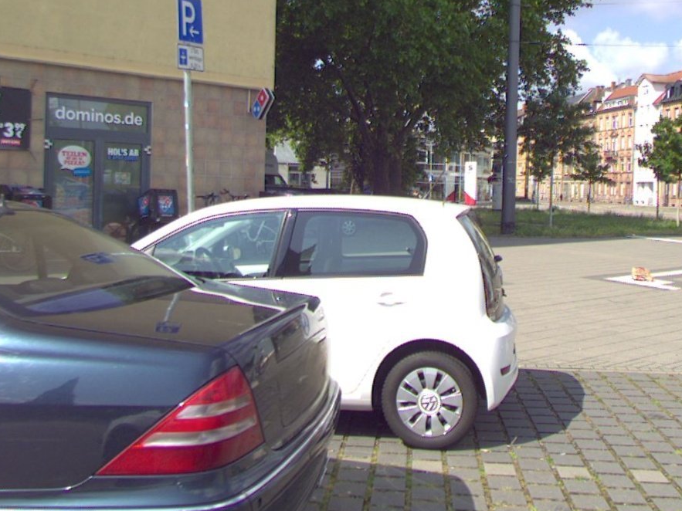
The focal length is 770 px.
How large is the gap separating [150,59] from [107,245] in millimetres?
11141

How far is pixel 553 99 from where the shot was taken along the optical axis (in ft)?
82.0

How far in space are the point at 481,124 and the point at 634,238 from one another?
20.6 meters

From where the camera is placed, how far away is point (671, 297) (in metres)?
11.4

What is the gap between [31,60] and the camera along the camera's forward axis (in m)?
12.7

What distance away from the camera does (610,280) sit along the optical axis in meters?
13.2

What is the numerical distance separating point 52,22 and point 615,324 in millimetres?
10043

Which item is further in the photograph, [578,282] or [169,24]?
[169,24]

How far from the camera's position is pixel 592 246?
19203 mm

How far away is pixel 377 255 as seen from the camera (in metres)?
6.09

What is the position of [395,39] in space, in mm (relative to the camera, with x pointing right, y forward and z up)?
(1725, 24048, 6636)

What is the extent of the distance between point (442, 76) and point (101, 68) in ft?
48.8

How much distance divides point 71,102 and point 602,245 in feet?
43.8

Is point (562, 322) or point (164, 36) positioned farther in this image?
point (164, 36)

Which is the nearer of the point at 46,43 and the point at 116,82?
the point at 46,43

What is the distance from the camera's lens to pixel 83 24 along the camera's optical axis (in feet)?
43.0

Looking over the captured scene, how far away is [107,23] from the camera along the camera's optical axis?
13360 mm

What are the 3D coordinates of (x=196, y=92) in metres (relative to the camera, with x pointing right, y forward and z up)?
(-2.82, 14.72, 3.07)

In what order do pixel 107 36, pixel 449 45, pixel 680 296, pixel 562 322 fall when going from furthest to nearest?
1. pixel 449 45
2. pixel 107 36
3. pixel 680 296
4. pixel 562 322

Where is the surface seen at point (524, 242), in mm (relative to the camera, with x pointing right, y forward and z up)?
(4742, 19863, 335)

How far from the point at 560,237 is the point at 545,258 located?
6.19 metres

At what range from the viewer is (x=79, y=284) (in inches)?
127

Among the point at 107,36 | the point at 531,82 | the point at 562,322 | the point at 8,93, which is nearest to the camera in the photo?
the point at 562,322
